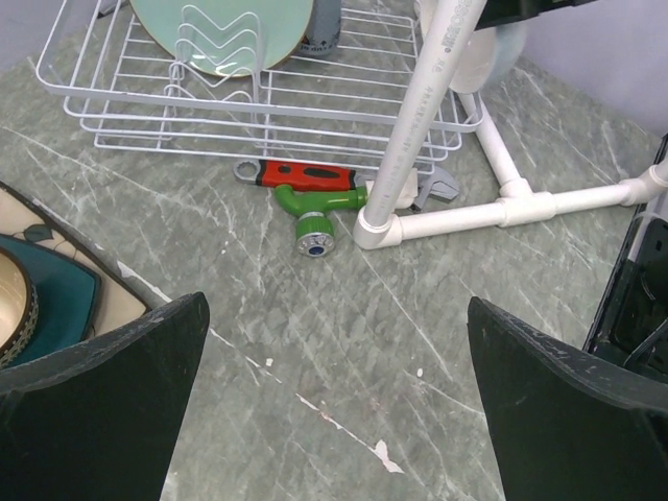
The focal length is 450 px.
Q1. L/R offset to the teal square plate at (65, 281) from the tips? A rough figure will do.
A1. Approximately 242 millimeters left.

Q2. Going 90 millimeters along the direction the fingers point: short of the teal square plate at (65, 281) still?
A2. Yes

